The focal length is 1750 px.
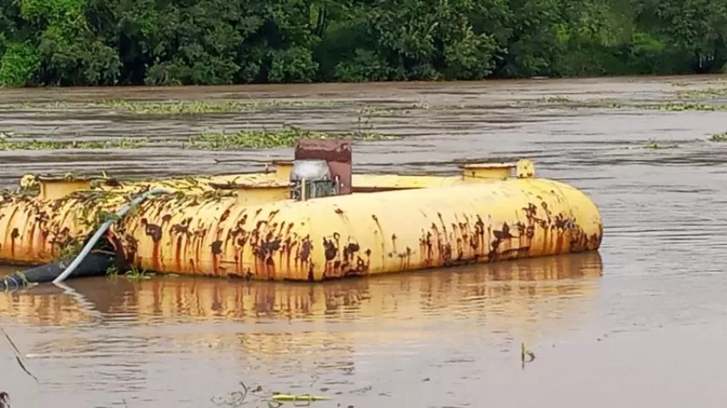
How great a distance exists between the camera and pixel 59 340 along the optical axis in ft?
31.6

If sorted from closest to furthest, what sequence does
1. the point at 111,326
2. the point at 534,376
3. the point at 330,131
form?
the point at 534,376, the point at 111,326, the point at 330,131

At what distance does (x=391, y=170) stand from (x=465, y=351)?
12293 millimetres

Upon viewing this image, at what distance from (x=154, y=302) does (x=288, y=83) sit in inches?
2391

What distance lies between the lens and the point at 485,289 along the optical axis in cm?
1148

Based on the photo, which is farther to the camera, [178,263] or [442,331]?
[178,263]

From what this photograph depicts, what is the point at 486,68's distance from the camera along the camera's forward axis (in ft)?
243

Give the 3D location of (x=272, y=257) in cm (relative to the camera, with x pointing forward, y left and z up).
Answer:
(1159, 60, -35)

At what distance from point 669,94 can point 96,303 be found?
42053 mm

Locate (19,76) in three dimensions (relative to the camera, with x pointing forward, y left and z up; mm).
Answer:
(69562, 13706, 5066)

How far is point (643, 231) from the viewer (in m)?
14.4

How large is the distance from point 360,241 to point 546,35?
6582cm

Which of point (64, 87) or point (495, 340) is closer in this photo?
point (495, 340)

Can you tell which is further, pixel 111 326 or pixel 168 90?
pixel 168 90

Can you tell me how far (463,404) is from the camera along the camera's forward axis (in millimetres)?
7848

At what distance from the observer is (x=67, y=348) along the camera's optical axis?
9.34 metres

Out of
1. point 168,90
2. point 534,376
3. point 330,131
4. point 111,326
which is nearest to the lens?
point 534,376

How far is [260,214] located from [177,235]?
0.72m

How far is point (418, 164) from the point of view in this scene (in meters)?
22.4

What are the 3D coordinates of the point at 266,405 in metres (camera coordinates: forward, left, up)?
(7.82, 0.43, -0.90)

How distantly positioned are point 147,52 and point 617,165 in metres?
50.2

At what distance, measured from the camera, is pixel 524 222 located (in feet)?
42.6

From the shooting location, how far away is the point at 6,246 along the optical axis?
42.4 feet
